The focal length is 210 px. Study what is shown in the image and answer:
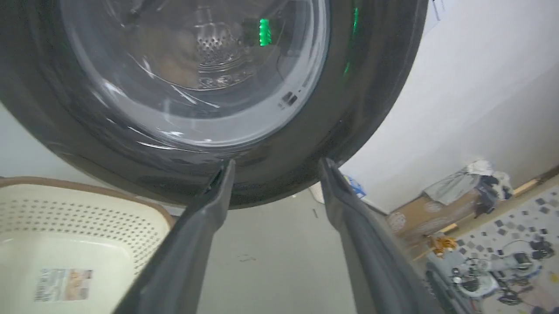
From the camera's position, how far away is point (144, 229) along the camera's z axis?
438mm

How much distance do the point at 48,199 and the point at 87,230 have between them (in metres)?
0.108

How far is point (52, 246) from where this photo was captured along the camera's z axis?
38.1 cm

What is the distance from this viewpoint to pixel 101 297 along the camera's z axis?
1.295 ft

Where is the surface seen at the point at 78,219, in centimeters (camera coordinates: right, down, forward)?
(-37.8, 12.7, 38.3)

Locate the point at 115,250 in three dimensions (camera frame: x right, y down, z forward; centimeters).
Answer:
(-35.8, 21.5, 45.0)

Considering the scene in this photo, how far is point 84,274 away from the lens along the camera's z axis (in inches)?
15.60

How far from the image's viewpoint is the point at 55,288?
354 millimetres

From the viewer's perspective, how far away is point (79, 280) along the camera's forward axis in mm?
384

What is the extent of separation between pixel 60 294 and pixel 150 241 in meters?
0.168

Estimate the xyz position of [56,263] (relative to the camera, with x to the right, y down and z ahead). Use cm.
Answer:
(-42.2, 21.1, 37.4)

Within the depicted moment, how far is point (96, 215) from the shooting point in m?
0.392

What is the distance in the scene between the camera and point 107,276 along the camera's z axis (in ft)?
1.381

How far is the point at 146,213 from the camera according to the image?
1.381 ft
